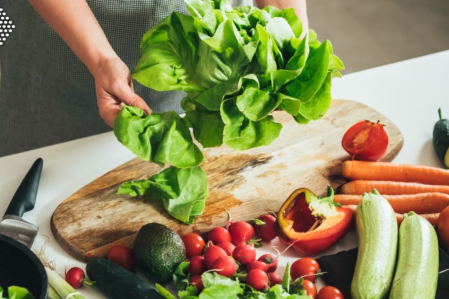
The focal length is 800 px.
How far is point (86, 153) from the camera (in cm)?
133.7
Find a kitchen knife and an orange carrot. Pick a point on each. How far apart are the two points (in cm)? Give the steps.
Kitchen knife: pixel (21, 207), depth ≈ 118.0 cm
Orange carrot: pixel (405, 201), depth ≈ 121.3 cm
Difference in the image plane ≈ 57.4 cm
Depth difference = 121.3 − 118.0 = 3.3 cm
Straight-line distance = √(difference in the image plane² + depth difference²) = √(57.4² + 3.3²) = 57.5 cm
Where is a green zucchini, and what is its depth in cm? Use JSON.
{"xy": [415, 259], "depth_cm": 107.0}
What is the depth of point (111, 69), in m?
1.220
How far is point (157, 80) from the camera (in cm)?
115.2
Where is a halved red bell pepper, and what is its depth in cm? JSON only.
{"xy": [312, 222], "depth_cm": 117.1}
